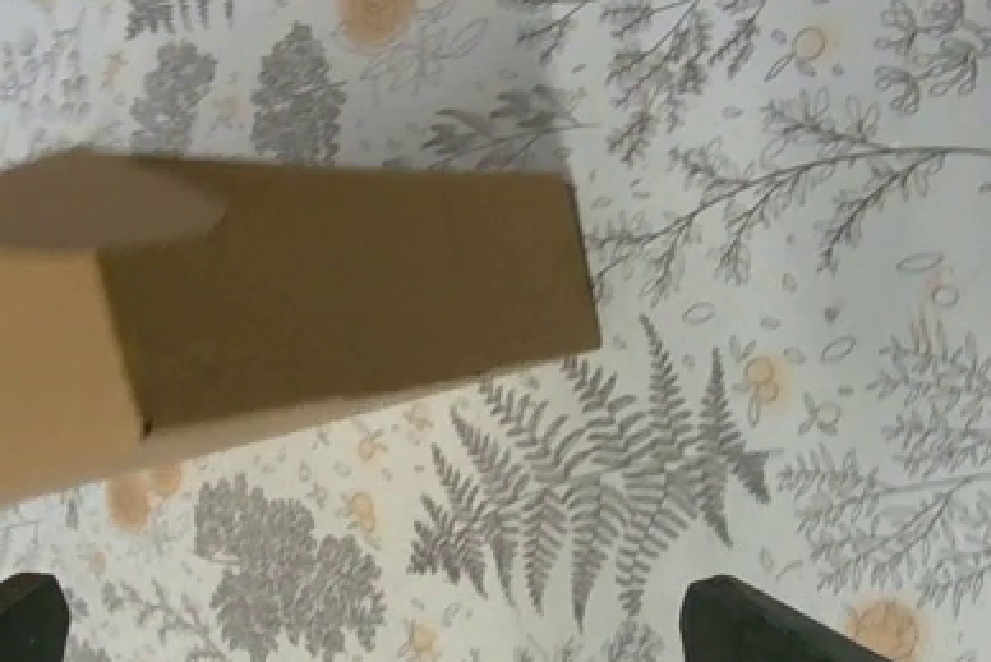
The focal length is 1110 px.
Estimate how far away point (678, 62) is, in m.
0.340
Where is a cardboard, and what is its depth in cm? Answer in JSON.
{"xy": [108, 313], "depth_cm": 24.2}
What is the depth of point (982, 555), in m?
0.295
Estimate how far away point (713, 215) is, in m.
0.338
